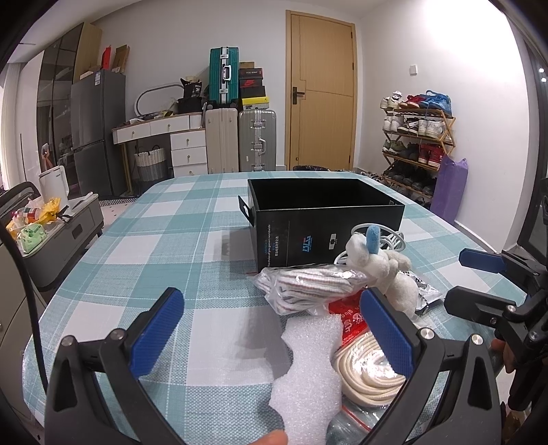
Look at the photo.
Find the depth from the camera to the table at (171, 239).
10.9 inches.
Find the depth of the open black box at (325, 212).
7.8 inches.
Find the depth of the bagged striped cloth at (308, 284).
4.8 inches.
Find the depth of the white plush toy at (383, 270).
4.7 inches.
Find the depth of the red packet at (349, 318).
5.5 inches.
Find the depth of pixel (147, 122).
59.5 inches.
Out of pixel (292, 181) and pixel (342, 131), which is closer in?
Pixel (292, 181).
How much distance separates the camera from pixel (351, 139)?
94.3 inches.
